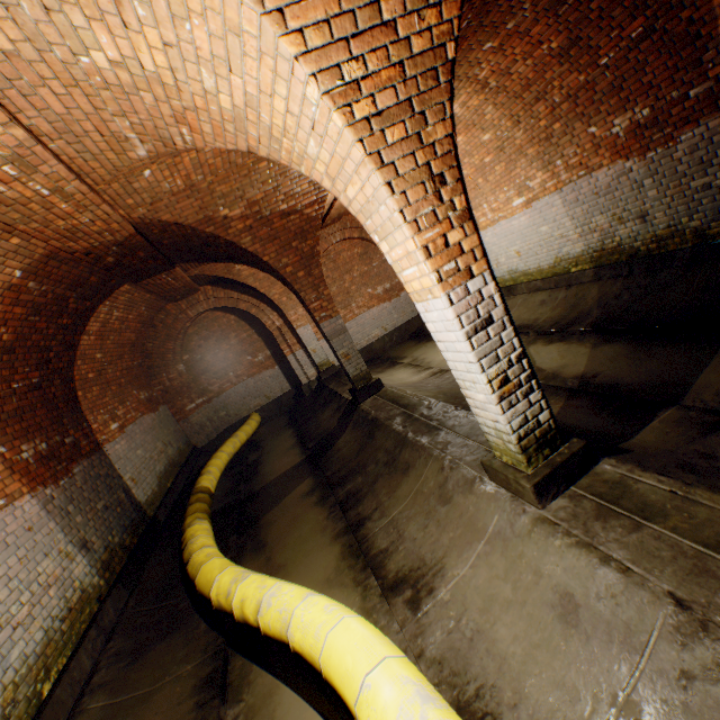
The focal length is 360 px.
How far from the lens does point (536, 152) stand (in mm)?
6730

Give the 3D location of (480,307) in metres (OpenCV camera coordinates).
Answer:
(0.88, -0.38, 2.62)

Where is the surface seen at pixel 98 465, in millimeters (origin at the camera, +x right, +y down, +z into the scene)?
(-4433, 1783, 6102)

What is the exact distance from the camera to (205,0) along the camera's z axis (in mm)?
1728

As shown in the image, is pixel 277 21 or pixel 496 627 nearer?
pixel 277 21

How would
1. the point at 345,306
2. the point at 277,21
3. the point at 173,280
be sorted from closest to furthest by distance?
the point at 277,21, the point at 173,280, the point at 345,306

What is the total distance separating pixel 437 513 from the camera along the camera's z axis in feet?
12.0

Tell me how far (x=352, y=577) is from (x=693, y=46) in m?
7.30

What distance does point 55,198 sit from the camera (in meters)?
3.48

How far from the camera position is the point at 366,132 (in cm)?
215

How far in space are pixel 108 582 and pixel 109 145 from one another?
532 centimetres

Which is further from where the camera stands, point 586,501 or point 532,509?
point 532,509

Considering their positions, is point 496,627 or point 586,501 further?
point 586,501

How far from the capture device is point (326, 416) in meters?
8.84

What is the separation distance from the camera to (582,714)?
1.85 metres

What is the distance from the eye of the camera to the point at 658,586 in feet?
6.32

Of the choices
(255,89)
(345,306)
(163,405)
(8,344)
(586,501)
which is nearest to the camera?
(255,89)

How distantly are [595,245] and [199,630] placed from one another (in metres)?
8.59

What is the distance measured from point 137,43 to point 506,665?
4.34 m

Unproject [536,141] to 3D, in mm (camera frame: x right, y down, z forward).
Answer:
(3215, -3996, 6574)

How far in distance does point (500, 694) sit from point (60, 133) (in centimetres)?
506

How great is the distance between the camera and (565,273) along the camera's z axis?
768cm

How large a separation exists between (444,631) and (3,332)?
19.5ft
